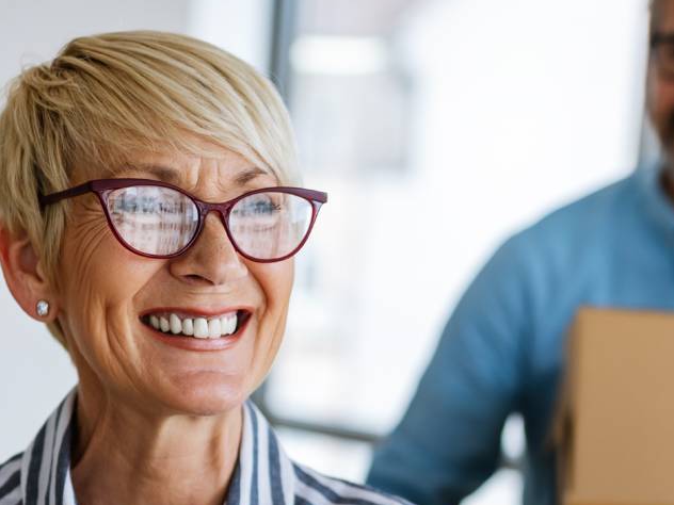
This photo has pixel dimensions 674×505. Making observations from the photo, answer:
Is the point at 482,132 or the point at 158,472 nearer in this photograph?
the point at 158,472

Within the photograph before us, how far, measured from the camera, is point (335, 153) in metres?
4.23

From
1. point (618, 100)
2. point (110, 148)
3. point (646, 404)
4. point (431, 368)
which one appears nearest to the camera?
point (110, 148)

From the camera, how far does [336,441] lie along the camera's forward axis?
430 cm

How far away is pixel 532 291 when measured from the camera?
5.47ft

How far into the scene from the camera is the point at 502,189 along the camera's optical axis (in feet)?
13.1

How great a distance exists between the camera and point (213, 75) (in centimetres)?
97

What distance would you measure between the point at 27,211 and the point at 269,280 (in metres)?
0.17

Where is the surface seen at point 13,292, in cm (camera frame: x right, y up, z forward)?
(-22, -3, 105)

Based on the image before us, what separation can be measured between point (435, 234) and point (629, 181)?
2.35 meters

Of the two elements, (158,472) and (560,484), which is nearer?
(158,472)

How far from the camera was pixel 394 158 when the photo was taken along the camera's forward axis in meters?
4.15

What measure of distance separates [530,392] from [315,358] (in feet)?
8.60

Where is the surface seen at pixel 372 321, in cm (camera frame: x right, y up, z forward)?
(10, -19, 420)

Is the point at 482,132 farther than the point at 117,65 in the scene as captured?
Yes

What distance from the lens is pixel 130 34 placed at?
39.7 inches

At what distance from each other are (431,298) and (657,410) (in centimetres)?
289

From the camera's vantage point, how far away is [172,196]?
0.95m

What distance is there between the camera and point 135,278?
96 centimetres

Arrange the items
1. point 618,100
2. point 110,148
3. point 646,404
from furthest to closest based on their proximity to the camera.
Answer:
point 618,100 → point 646,404 → point 110,148

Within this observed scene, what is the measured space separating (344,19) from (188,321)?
3323mm

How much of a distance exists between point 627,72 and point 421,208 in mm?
691

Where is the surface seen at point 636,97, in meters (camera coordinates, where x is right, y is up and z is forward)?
(0.75, 0.39, 3.73)
